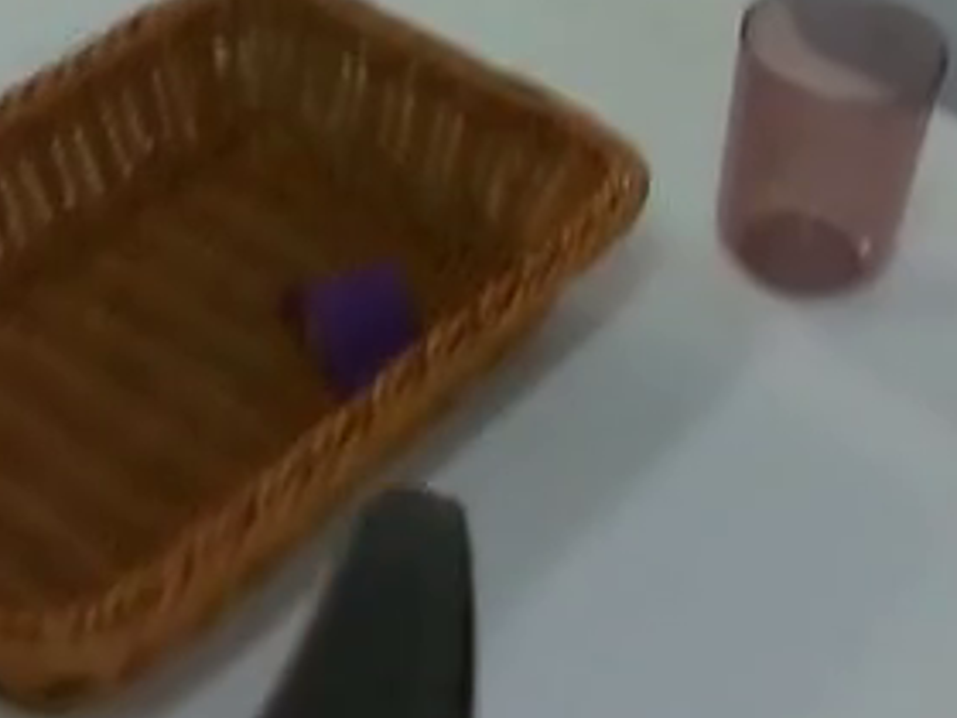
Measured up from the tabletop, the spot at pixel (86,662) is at 2.6 inches.
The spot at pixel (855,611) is 0.0 inches above the tabletop.
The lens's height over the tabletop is 19.7 inches.
